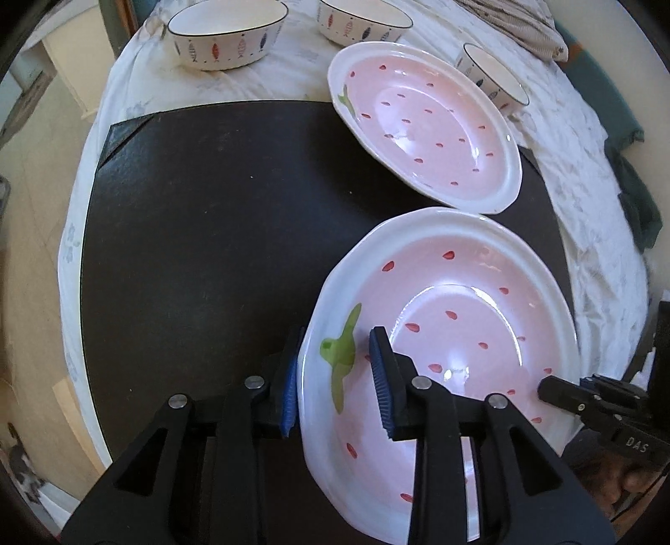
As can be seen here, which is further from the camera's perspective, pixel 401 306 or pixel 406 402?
pixel 401 306

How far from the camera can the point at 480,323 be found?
6.11 inches

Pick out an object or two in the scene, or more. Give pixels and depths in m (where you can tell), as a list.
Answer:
- black square mat (209,251): 0.141 m
- white cloth (586,168)

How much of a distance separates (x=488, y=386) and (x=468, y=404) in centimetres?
10.8

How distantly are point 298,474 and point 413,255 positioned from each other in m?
0.15

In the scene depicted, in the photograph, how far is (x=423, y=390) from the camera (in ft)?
0.24

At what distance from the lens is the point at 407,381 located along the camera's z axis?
7.9cm

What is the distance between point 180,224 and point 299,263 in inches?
3.17

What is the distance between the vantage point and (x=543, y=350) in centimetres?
14.2

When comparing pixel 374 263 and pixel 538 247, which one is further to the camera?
pixel 538 247

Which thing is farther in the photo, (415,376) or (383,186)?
(383,186)

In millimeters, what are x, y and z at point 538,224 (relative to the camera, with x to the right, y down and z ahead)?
(230, -52, 225)

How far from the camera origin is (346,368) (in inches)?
4.64

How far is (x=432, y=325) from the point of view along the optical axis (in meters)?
0.15

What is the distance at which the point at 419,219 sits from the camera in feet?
0.44

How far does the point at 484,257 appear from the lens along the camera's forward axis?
0.493 feet

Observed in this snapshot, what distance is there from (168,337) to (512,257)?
0.23 meters

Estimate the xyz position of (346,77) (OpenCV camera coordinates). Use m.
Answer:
(0.008, -0.155, 0.167)
